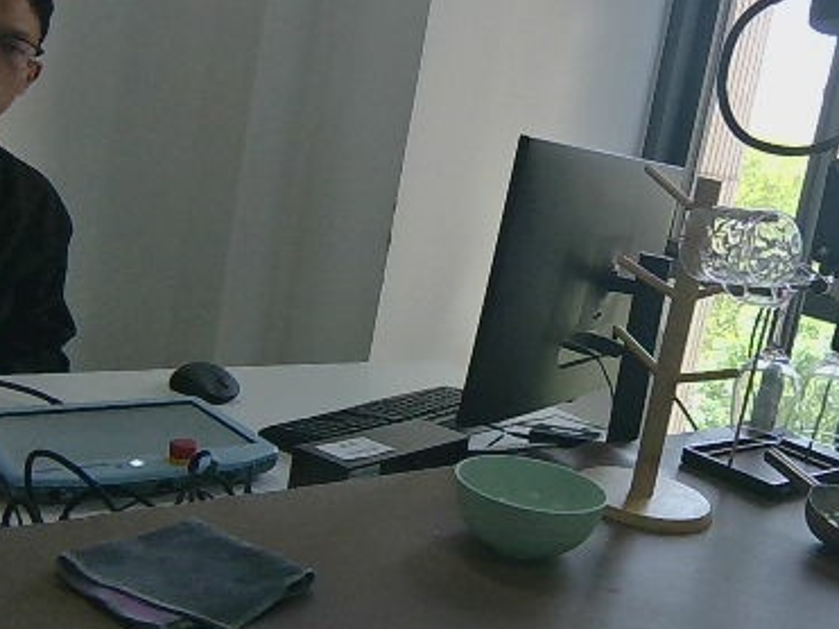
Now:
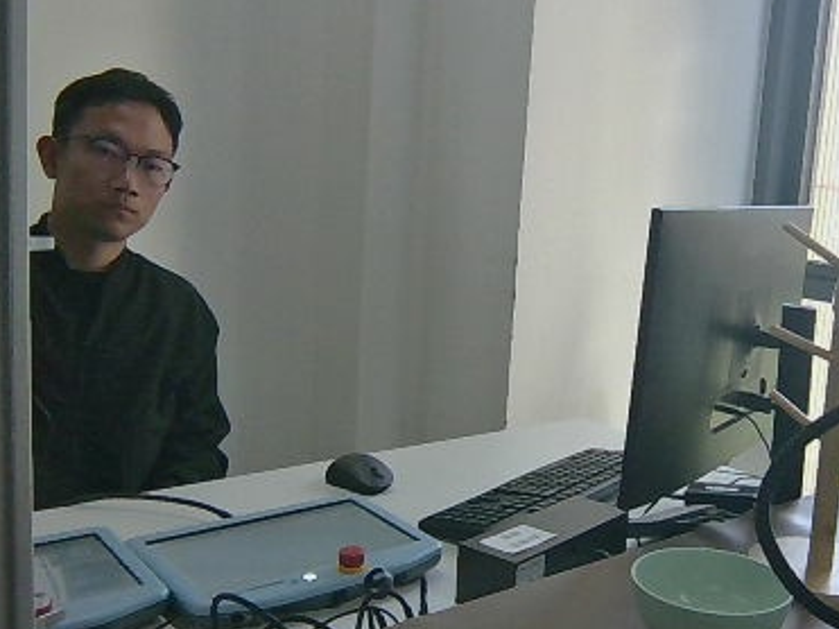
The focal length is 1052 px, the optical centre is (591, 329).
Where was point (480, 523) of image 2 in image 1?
[321, 435]
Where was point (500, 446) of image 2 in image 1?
[354, 376]
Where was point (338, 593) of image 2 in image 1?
[163, 482]
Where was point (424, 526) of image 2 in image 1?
[264, 433]
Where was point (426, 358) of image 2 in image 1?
[293, 293]
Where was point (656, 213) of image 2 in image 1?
[524, 140]
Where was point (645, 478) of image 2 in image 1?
[486, 400]
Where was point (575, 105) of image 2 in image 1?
[470, 55]
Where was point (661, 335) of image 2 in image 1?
[514, 258]
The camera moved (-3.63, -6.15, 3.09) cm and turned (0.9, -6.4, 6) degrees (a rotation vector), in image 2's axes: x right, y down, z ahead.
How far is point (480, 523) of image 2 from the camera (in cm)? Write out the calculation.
Same point in image 1: (321, 435)
Lens distortion: small
Without the rotation = (321, 435) rotated by (-0.9, 6.4, -6) degrees = (456, 470)
Parallax in y = 470 - 523 = -53 px
Pixels from centre = 470 - 329 = 141 px
Depth = (focal length * move down - pixels from centre * move ahead) / parallax = (1052 * (-6.15) - 141 * 3.09) / (-53) = (-6469.8 - 435.69) / (-53) = -6905.49 / (-53) = 130.3 cm
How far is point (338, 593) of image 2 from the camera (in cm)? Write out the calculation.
Same point in image 1: (163, 482)
Lens distortion: small
Without the rotation = (163, 482) rotated by (-0.9, 6.4, -6) degrees = (312, 529)
Parallax in y = 529 - 593 = -64 px
Pixels from centre = 529 - 329 = 200 px
Depth = (focal length * move down - pixels from centre * move ahead) / parallax = (1052 * (-6.15) - 200 * 3.09) / (-64) = (-6469.8 - 618) / (-64) = -7087.8 / (-64) = 110.7 cm
